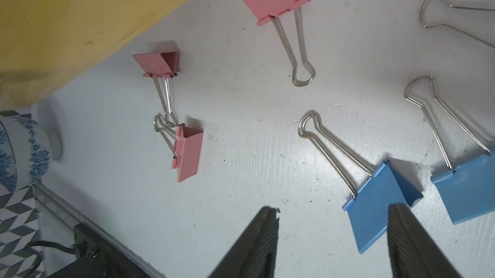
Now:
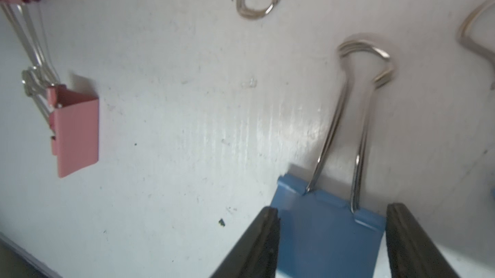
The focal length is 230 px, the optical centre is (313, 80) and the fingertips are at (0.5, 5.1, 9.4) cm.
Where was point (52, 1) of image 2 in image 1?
[181, 74]
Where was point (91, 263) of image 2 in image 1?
[180, 252]
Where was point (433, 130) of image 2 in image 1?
[398, 144]
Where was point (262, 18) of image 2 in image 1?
[305, 86]
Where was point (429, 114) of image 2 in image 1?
[395, 135]
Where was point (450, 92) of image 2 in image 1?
[404, 122]
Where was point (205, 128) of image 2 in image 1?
[270, 148]
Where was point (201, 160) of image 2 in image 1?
[267, 168]
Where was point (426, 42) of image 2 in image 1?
[390, 97]
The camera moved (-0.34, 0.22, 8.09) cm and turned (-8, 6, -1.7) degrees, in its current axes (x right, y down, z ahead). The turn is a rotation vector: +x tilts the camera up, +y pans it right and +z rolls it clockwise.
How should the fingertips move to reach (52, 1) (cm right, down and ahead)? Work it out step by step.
Same point in image 1: (181, 74)
Lens distortion: small
Corrected for the turn = (181, 74) rotated by (8, -6, 1.7) degrees = (145, 35)
Parallax in x = 145 - 52 = 93 px
Pixels from centre = 145 - 313 = -168 px
Depth = (focal length × move right - pixels from centre × move ahead) / parallax = (230 × (-0.34) - (-168) × 8.09) / 93 = (-78.2 - (-1359.12)) / 93 = 1280.92 / 93 = 13.8 cm
Right of the camera ≈ -15.8 cm
Down from the camera ≈ -4.5 cm
Offset = (right, down, depth) - fingertips = (-15.8, -4.5, 13.8) - (0.5, 5.1, 9.4) = (-16.3, -9.6, 4.4) cm
Would the fingertips close on that exact spot? no
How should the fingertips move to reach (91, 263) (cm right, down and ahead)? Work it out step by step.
Same point in image 1: (180, 252)
Lens distortion: small
Corrected for the turn = (180, 252) rotated by (8, -6, 1.7) degrees = (155, 212)
Parallax in x = 155 - 91 = 64 px
Pixels from centre = 155 - 313 = -158 px
Depth = (focal length × move right - pixels from centre × move ahead) / parallax = (230 × (-0.34) - (-158) × 8.09) / 64 = (-78.2 - (-1278.22)) / 64 = 1200.02 / 64 = 18.8 cm
Right of the camera ≈ -18.4 cm
Down from the camera ≈ 13.9 cm
Offset = (right, down, depth) - fingertips = (-18.4, 13.9, 18.8) - (0.5, 5.1, 9.4) = (-18.9, 8.8, 9.4) cm
Would the fingertips close on that exact spot? no
